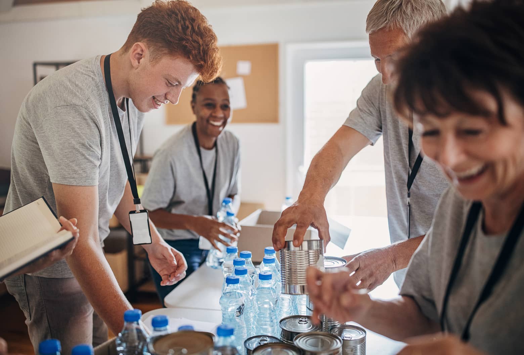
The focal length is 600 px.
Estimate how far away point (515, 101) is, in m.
0.890
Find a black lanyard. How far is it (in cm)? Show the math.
Position in the image: (121, 130)
Edge pixels: (105, 56), (137, 209)
Size in pixels = sqrt((137 - 105)^2 + (209 - 56)^2) = 156 px
Physical size ≈ 38.4 cm
Depth = focal length * physical size / size in pixels = 600 * 38.4 / 156 = 147.7 cm
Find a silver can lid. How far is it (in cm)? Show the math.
Position in the image: (277, 350)
Edge pixels: (253, 350), (300, 350)
Size in pixels = 300 - 253 = 47 px
Physical size ≈ 8.6 cm
Depth = focal length * physical size / size in pixels = 600 * 8.6 / 47 = 109.8 cm
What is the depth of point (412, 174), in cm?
156.8
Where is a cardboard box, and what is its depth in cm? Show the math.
Position in the image: (264, 233)
Edge pixels: (240, 235), (315, 229)
Size in pixels = sqrt((315 - 240)^2 + (235 - 229)^2) = 75 px
Physical size ≈ 23.0 cm
Depth = focal length * physical size / size in pixels = 600 * 23.0 / 75 = 184.0 cm
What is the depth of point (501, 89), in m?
0.888
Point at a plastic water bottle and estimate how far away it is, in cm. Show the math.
Position in the image: (233, 309)
Edge pixels: (229, 276), (240, 351)
Size in pixels = sqrt((240 - 229)^2 + (351 - 276)^2) = 76 px
Physical size ≈ 16.8 cm
Depth = focal length * physical size / size in pixels = 600 * 16.8 / 76 = 132.6 cm
